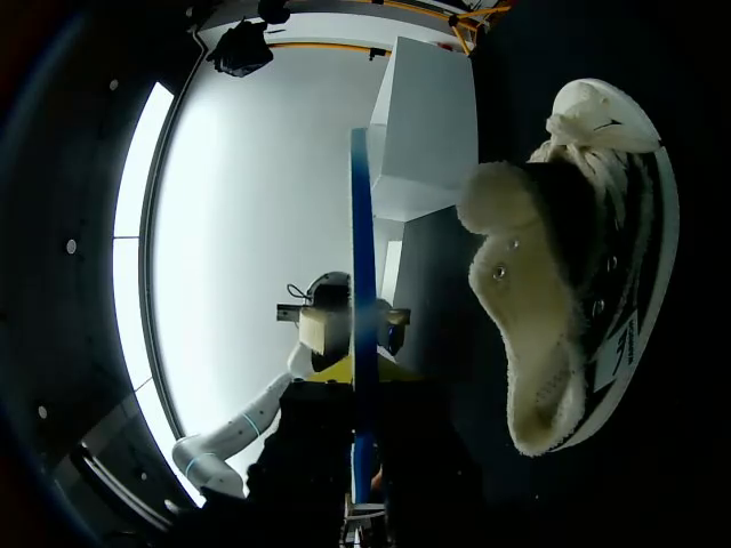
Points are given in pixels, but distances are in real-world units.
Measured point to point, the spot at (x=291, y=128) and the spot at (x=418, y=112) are 1436 millimetres apart.
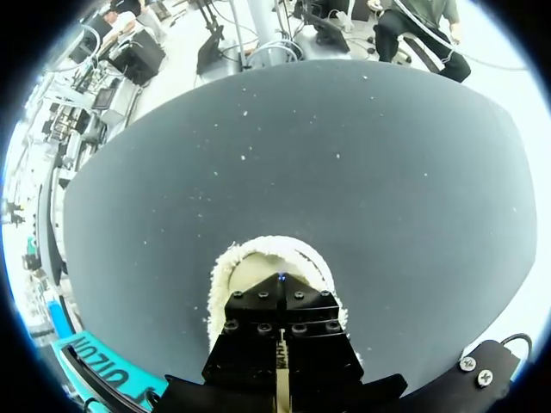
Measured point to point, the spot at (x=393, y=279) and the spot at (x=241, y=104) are 197 millimetres apart.
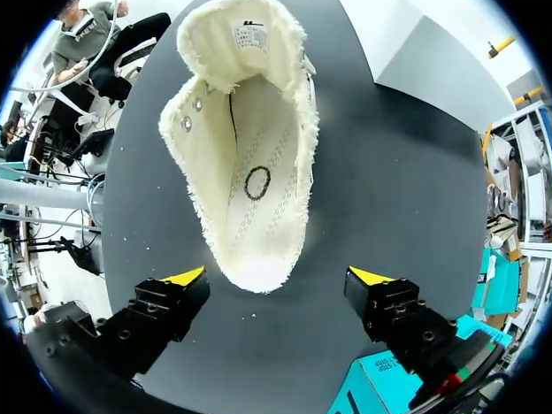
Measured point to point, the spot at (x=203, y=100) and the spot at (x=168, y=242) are 151 millimetres apart.
